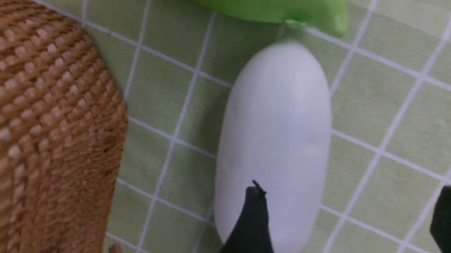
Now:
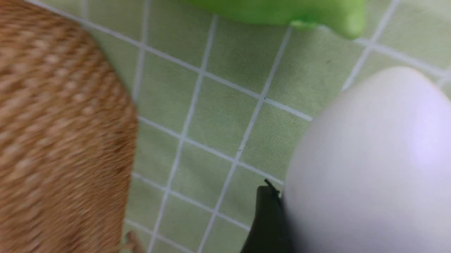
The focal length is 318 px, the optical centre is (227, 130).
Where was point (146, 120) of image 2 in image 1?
[136, 121]
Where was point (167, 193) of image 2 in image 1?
[155, 201]
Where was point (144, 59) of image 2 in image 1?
[138, 60]
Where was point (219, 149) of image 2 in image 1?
[211, 151]
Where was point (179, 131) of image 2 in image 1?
[171, 132]
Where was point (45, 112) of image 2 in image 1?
[41, 98]
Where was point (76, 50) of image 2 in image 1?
[74, 43]
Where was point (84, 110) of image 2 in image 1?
[79, 102]
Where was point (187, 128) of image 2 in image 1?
[179, 129]
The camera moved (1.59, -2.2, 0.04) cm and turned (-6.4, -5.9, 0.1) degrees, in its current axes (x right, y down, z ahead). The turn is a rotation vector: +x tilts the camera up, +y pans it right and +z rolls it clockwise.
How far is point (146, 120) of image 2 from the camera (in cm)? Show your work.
In image 1: (136, 121)
Lens distortion: small
With the camera's turn undone = (136, 121) rotated by (6.4, 5.9, -0.1) degrees = (170, 86)
Shift in y = 86 - 120 = -34 px
Pixels from centre = 86 - 130 = -44 px
Depth = (focal length · move down - pixels from centre · move ahead) / shift = (318 · (-2.2) - (-44) · 0.04) / (-34) = (-699.6 - (-1.76)) / (-34) = -697.84 / (-34) = 20.5 cm
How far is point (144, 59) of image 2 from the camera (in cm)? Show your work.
In image 1: (138, 60)
Lens distortion: small
With the camera's turn undone = (138, 60) rotated by (6.4, 5.9, -0.1) degrees = (170, 24)
Shift in y = 24 - 59 = -35 px
Pixels from centre = 24 - 130 = -106 px
Depth = (focal length · move down - pixels from centre · move ahead) / shift = (318 · (-2.2) - (-106) · 0.04) / (-35) = (-699.6 - (-4.24)) / (-35) = -695.36 / (-35) = 19.9 cm
